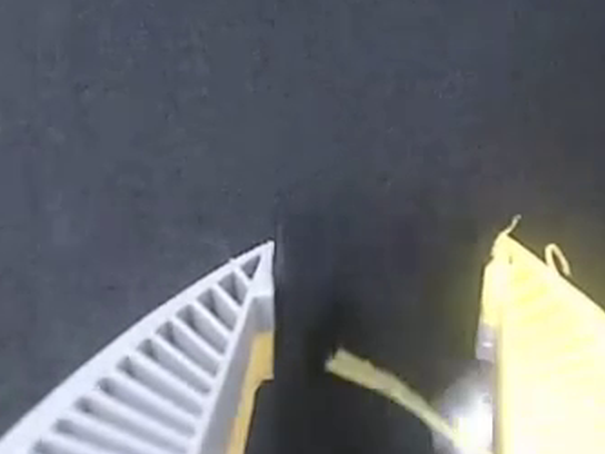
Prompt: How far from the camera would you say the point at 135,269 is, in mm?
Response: Approx. 156 mm

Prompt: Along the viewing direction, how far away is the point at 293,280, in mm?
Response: Approx. 152 mm

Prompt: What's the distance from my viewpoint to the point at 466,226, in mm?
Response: Approx. 147 mm

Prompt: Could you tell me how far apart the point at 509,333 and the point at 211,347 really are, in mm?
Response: Approx. 39 mm

